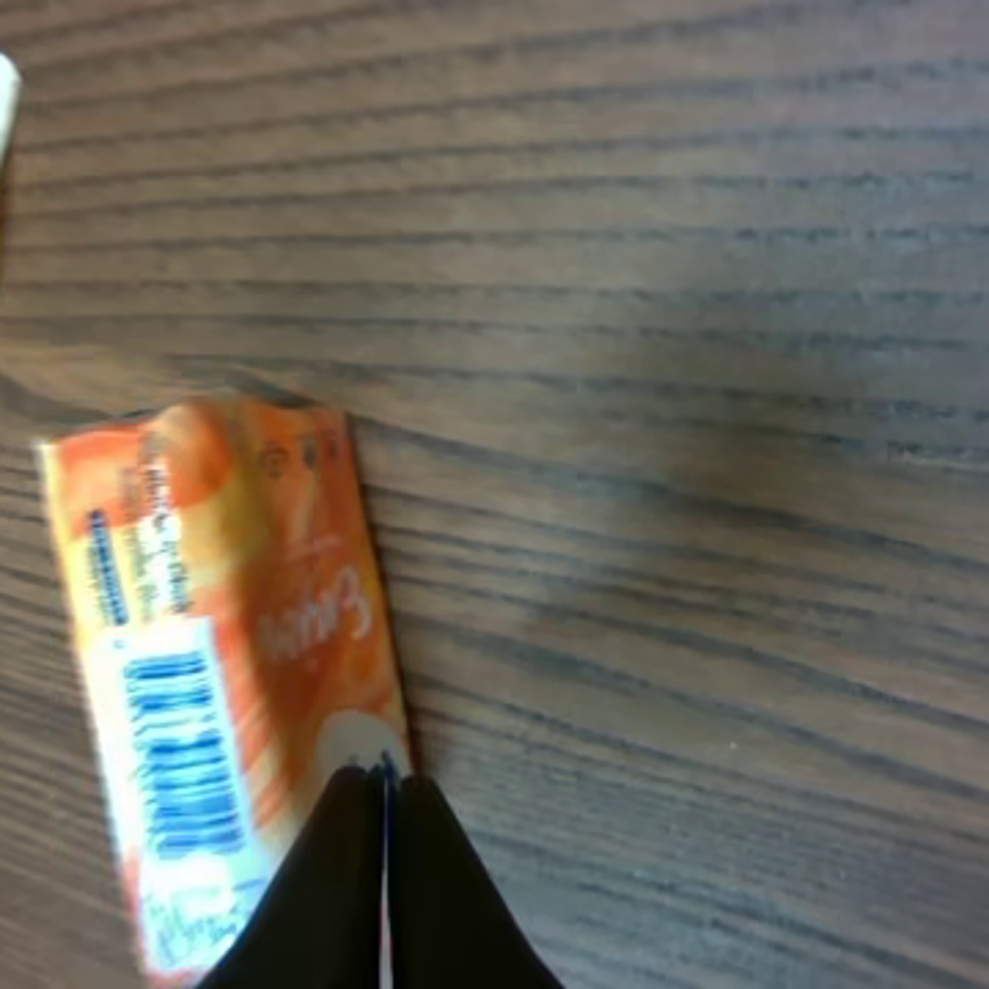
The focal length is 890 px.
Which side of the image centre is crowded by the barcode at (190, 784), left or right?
left
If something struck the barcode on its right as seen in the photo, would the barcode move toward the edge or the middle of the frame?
the edge
